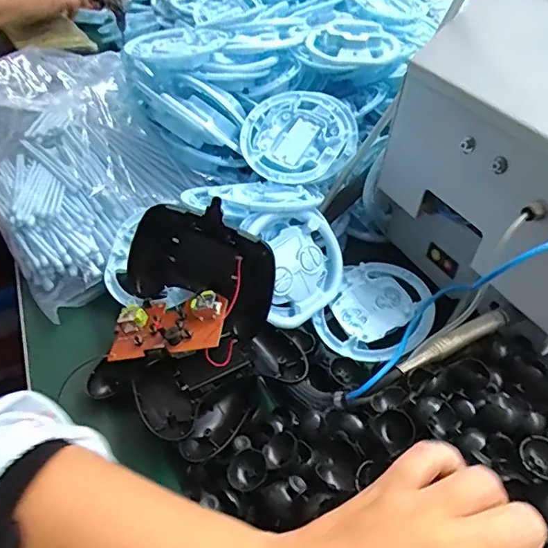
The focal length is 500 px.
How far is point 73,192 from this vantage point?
554 mm

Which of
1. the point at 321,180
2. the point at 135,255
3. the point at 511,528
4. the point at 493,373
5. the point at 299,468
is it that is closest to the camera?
the point at 511,528

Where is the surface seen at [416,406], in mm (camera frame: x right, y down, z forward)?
(95, 88, 332)

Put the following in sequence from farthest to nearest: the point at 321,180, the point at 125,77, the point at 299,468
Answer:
the point at 125,77 > the point at 321,180 > the point at 299,468

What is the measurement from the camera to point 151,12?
1.019m

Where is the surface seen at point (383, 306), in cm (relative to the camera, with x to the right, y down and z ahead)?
(10.0, 3.0, 45.5)

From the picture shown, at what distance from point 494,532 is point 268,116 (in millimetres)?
439

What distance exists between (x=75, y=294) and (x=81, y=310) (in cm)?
1.9

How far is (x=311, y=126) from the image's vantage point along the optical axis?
50.8cm

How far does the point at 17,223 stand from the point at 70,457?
35.6cm

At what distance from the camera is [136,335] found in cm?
39.2

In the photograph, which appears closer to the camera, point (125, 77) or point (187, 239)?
point (187, 239)

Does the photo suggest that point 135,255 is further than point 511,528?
Yes

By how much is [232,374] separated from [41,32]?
95.9 centimetres

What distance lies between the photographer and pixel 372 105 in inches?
22.25

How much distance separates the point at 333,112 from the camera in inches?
20.09

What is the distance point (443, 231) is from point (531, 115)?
0.162 metres

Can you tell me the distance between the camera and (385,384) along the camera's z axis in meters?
0.363

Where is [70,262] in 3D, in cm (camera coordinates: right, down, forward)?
(-18.9, -1.1, 46.4)

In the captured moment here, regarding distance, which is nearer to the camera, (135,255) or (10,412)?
(10,412)

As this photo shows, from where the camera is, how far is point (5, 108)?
558 millimetres

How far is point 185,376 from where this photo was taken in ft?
1.250

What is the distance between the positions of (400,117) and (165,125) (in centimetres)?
23.9
